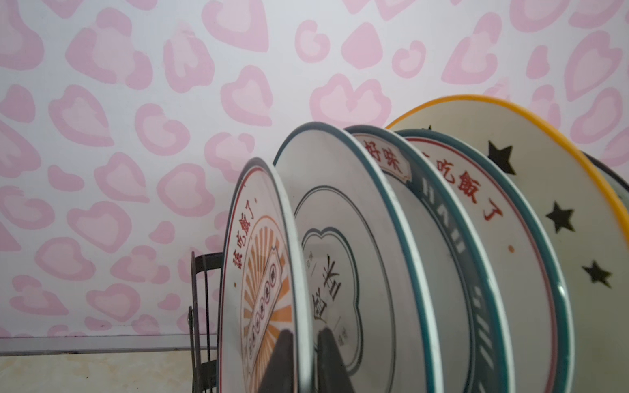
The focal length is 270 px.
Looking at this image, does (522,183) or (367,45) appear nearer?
(522,183)

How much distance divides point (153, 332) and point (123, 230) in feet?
0.62

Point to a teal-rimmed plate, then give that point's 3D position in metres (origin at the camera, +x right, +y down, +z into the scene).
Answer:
(342, 241), at (0.015, 0.023, 0.151)

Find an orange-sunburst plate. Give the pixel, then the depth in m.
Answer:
(258,283), 0.166 m

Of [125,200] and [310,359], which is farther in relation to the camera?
[125,200]

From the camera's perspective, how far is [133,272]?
0.39 m

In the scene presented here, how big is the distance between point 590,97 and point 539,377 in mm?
427

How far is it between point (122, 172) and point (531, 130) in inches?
15.13

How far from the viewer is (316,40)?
0.29 meters

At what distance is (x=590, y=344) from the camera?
120mm

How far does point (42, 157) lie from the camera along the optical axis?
29.5cm

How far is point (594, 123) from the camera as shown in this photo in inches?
15.64

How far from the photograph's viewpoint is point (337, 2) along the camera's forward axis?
0.28 metres

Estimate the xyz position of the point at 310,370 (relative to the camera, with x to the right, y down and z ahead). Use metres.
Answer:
(-0.001, 0.045, 0.076)

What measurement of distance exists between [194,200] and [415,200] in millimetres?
306

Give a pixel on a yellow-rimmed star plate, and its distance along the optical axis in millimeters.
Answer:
(606,237), 113 millimeters

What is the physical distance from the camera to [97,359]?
0.38 meters

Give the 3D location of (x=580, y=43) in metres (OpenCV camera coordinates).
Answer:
(0.326, -0.176, 0.344)

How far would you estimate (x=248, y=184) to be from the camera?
0.558ft

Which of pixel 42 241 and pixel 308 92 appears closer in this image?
pixel 308 92
